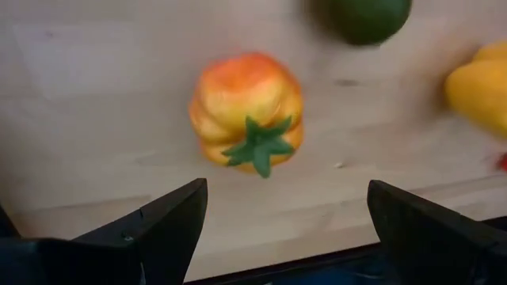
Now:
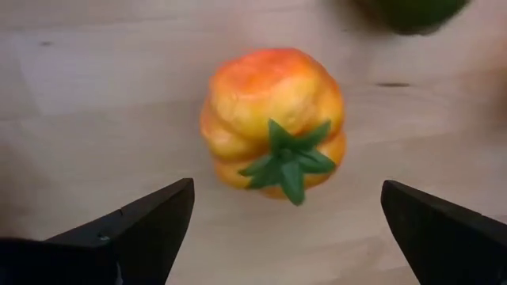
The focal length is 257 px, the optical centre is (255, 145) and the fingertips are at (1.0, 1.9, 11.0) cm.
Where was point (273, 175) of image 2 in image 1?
[247, 155]
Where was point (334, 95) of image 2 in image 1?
[296, 95]
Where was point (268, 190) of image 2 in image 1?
[242, 166]
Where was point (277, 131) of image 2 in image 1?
[252, 123]
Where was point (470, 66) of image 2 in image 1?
[406, 71]
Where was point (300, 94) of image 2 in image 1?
[270, 95]
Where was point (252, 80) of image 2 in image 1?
[233, 82]
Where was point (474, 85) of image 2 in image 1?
[408, 85]
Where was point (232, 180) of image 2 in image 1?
[215, 158]
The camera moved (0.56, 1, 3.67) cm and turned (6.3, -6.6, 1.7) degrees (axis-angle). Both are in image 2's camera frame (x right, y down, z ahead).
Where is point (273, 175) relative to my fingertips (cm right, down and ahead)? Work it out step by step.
Same point in image 1: (247, 155)
Lens distortion: small
Without the rotation = (247, 155) rotated by (-6.3, 6.6, -1.7) degrees = (277, 183)
Shift in y = 183 − 175 = 8 px, too small to triangulate
Depth by eye ≈ 11.7 cm
Right of the camera = (x − centre x) × depth / focal length = (273 − 255) × 11.7 / 257 = 0.8 cm
Down from the camera = (y − centre y) × depth / focal length = (175 − 145) × 11.7 / 257 = 1.4 cm
Offset = (right, down, depth) − fingertips = (0.8, 1.4, 11.7) − (1.0, 1.9, 11.0) = (-0.2, -0.5, 0.7) cm
Would closing now pinch that exact spot? maybe
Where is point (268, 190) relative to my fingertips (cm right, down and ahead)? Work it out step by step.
Same point in image 1: (242, 166)
Lens distortion: small
Without the rotation = (242, 166) rotated by (-6.3, 6.6, -1.7) degrees = (273, 195)
Shift in x = 273 − 268 = 5 px, too small to triangulate
Depth by eye ≈ 12.7 cm
Right of the camera = (x − centre x) × depth / focal length = (268 − 255) × 12.7 / 257 = 0.6 cm
Down from the camera = (y − centre y) × depth / focal length = (190 − 145) × 12.7 / 257 = 2.2 cm
Offset = (right, down, depth) − fingertips = (0.6, 2.2, 12.7) − (1.0, 1.9, 11.0) = (-0.4, 0.3, 1.7) cm
Would closing now pinch that exact spot? no
